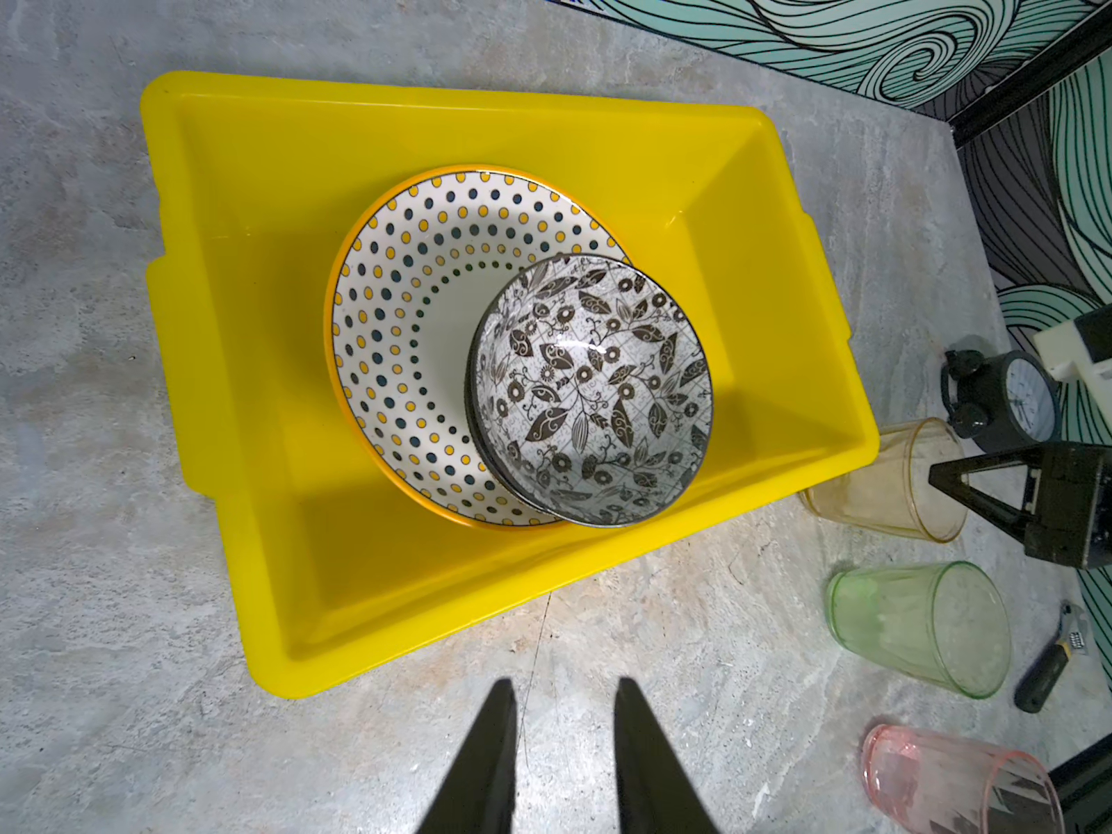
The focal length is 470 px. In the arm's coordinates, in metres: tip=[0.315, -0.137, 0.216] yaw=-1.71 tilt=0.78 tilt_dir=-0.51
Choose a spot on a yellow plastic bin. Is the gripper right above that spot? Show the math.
Yellow plastic bin: at (362, 577)
Going straight down, the gripper lands at: (466, 626)
Offset right in the picture ≈ -0.045 m
Offset up in the picture ≈ 0.016 m
Picture right, in the arm's axes = (cos(yaw), sin(yaw)) = (cos(-1.71), sin(-1.71)) = (-0.139, -0.990)
Picture up, in the arm's axes = (-sin(yaw), cos(yaw)) = (0.990, -0.139)
Move = offset right * picture right + offset up * picture up = -0.045 * (-0.139, -0.990) + 0.016 * (0.990, -0.139) = (0.022, 0.042) m
Goal = tip + move = (0.315, -0.137) + (0.022, 0.042) = (0.337, -0.095) m
Length of the move = sqrt(0.022^2 + 0.042^2) = 0.047 m
Lined up (within 0.02 m)? 0.047 >= 0.02, so no
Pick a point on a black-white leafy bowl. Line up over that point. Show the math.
Black-white leafy bowl: at (589, 380)
Going straight down, the gripper lands at: (466, 626)
Offset right in the picture ≈ 0.064 m
Offset up in the picture ≈ 0.114 m
Picture right, in the arm's axes = (cos(yaw), sin(yaw)) = (cos(-1.71), sin(-1.71)) = (-0.139, -0.990)
Picture up, in the arm's axes = (-sin(yaw), cos(yaw)) = (0.990, -0.139)
Move = offset right * picture right + offset up * picture up = 0.064 * (-0.139, -0.990) + 0.114 * (0.990, -0.139) = (0.104, -0.079) m
Goal = tip + move = (0.315, -0.137) + (0.104, -0.079) = (0.419, -0.216) m
Length of the move = sqrt(0.104^2 + (-0.079)^2) = 0.131 m
Lined up before the move (within 0.02 m)? 0.131 >= 0.02, so no
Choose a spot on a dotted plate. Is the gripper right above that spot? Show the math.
Dotted plate: at (450, 235)
Going straight down, the gripper lands at: (466, 626)
Offset right in the picture ≈ -0.011 m
Offset up in the picture ≈ 0.206 m
Picture right, in the arm's axes = (cos(yaw), sin(yaw)) = (cos(-1.71), sin(-1.71)) = (-0.139, -0.990)
Picture up, in the arm's axes = (-sin(yaw), cos(yaw)) = (0.990, -0.139)
Move = offset right * picture right + offset up * picture up = -0.011 * (-0.139, -0.990) + 0.206 * (0.990, -0.139) = (0.205, -0.018) m
Goal = tip + move = (0.315, -0.137) + (0.205, -0.018) = (0.520, -0.155) m
Length of the move = sqrt(0.205^2 + (-0.018)^2) = 0.206 m
Lined up (within 0.02 m)? 0.206 >= 0.02, so no
